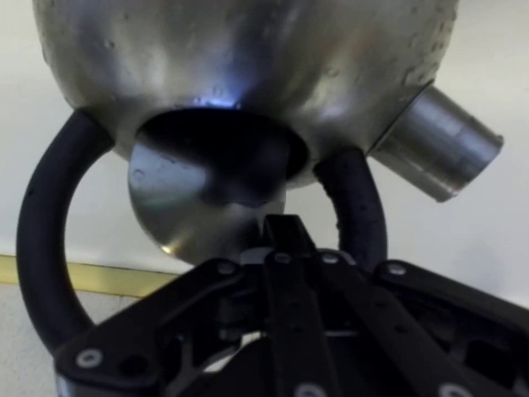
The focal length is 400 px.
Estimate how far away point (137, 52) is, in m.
0.119
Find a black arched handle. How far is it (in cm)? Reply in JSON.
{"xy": [41, 247], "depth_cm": 13.6}
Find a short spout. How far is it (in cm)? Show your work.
Position in the image: (438, 143)
Endpoints: (398, 117), (477, 176)
Size in the image = sqrt((477 - 398)^2 + (176 - 117)^2) = 99 px
Physical size: about 3.7 cm
Depth = focal length * physical size / size in the image = 400 * 3.7 / 99 = 14.9 cm
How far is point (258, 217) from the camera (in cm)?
15.0
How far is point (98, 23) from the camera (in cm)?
11.8
